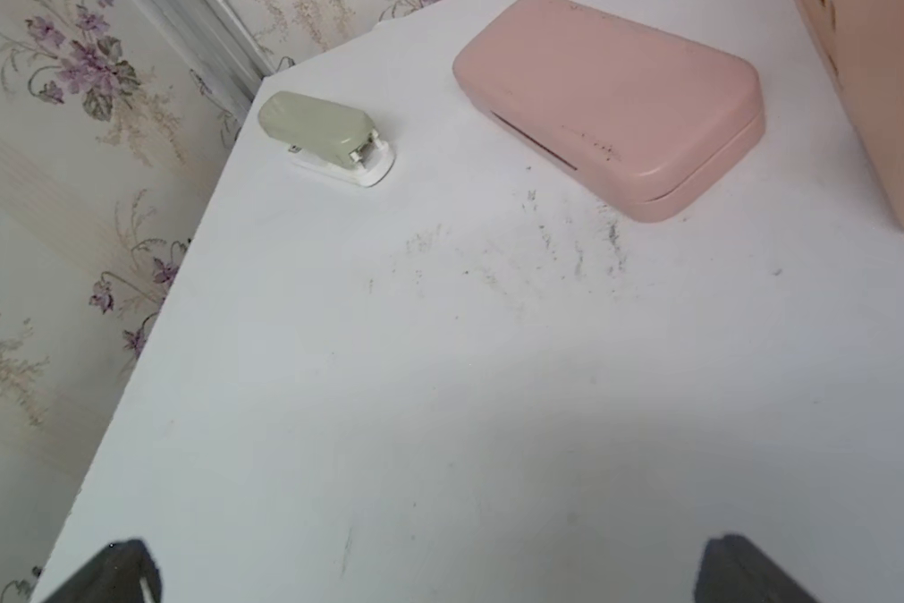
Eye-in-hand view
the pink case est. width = 2.8 inches.
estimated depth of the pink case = 9.8 inches.
